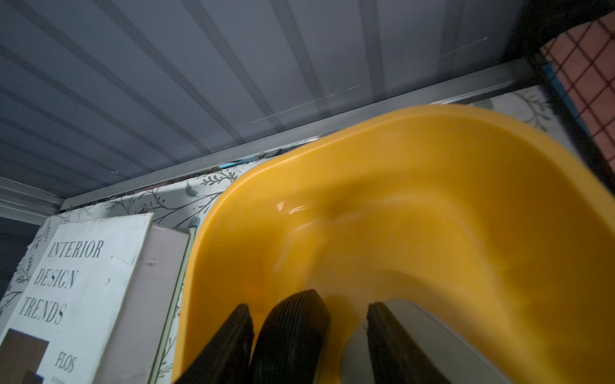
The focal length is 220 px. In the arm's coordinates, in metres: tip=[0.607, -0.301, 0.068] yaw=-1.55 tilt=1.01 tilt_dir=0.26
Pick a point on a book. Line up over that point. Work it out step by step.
Book: pixel (88, 316)
Going straight down, the gripper lands at: (334, 314)
Error right in the image ≈ -0.180 m
Error up in the image ≈ 0.000 m
Image right, in the arm's axes = (cos(yaw), sin(yaw)) = (cos(-1.55), sin(-1.55)) = (0.021, -1.000)
Image up, in the arm's axes = (-sin(yaw), cos(yaw)) = (1.000, 0.021)
Move = error right × image right + error up × image up = -0.180 × (0.021, -1.000) + 0.000 × (1.000, 0.021) = (-0.004, 0.180) m
Goal = tip + move = (0.607, -0.301) + (-0.004, 0.180) = (0.603, -0.121) m
Distance to move = √((-0.004)² + 0.180²) = 0.180 m
Lined up to begin with (within 0.02 m)? 0.180 ≥ 0.02, so no
